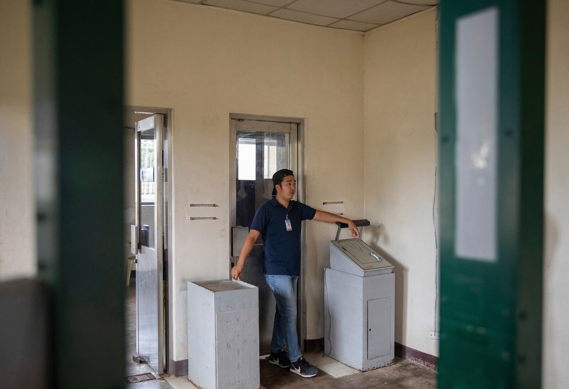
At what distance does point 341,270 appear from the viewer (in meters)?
4.30

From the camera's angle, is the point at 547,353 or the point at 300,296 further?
the point at 300,296

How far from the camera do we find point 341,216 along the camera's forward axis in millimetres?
4680

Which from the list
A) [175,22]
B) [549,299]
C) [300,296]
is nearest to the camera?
[549,299]

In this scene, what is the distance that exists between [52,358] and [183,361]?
147 inches

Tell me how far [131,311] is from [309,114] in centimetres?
340

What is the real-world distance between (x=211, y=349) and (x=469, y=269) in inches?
121

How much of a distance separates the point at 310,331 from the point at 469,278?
4.08 m

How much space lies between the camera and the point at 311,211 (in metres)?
4.28

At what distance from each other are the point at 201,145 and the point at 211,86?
49 centimetres

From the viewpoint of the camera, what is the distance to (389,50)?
14.9ft

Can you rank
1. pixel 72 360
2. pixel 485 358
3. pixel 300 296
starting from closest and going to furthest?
pixel 72 360 < pixel 485 358 < pixel 300 296

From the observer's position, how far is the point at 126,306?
0.49 meters

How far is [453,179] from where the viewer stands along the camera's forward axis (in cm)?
69

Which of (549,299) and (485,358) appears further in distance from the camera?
(549,299)

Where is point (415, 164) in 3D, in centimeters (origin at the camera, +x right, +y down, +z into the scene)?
(114, -26, 430)

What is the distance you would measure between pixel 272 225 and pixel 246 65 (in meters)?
1.37

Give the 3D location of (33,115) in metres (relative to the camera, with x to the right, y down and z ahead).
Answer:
(-0.24, -0.08, 0.48)

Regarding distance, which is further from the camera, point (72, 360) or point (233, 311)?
point (233, 311)

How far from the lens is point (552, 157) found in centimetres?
324

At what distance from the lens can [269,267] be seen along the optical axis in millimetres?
4090

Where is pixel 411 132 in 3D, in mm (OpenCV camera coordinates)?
(1110, -542, 4324)

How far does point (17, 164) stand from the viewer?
333 centimetres
